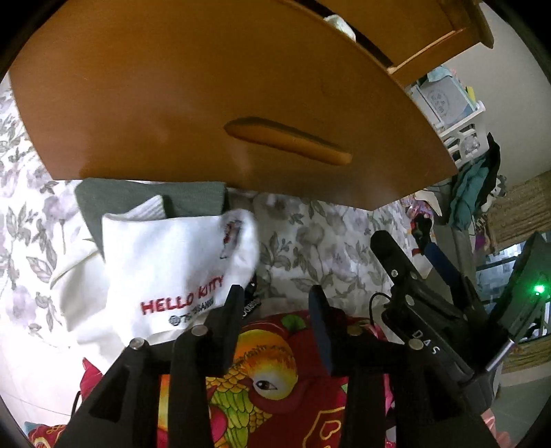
Which has the larger distance to the camera, point (164, 190) or point (333, 81)?
Options: point (164, 190) | point (333, 81)
Answer: point (164, 190)
How far away from the viewer does point (139, 201) sit?
Options: 5.3 centimeters | 11.8 centimeters | 17.6 centimeters | 7.9 centimeters
Answer: 11.8 centimeters
What's the camera depth reading for point (123, 252)?
Options: 9.8 centimeters | 17.5 centimeters
Answer: 9.8 centimeters
Looking at this photo, what's the depth of point (401, 124)?
Options: 10.6 centimeters | 5.5 centimeters
Answer: 10.6 centimeters
depth of point (381, 344)
Options: 11.7 centimeters | 20.8 centimeters | 6.6 centimeters | 36.9 centimeters
Answer: 6.6 centimeters
From the camera, how far is point (293, 372)?
Options: 2.3 centimeters | 4.1 centimeters | 7.2 centimeters | 12.7 centimeters
Answer: 12.7 centimeters
How far do you reckon point (164, 190) is from point (123, 252)?
Options: 10.2 centimeters | 5.3 centimeters
Answer: 5.3 centimeters
What is the distance between point (381, 344) and point (293, 372), measured point to point?
Options: 4.3 centimeters | 8.6 centimeters | 34.6 centimeters | 17.3 centimeters
Answer: 8.6 centimeters
